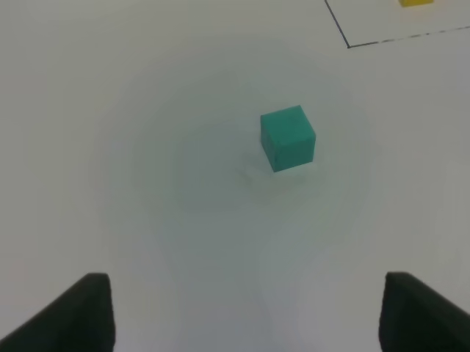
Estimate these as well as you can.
How far is the teal cube at pixel <288, 137> laterally from where the fingertips are?
Answer: 4.2 centimeters right
Estimate how much forward motion is left before the fingertips draw level with the teal cube at pixel <288, 137>.
Answer: 27.3 centimeters
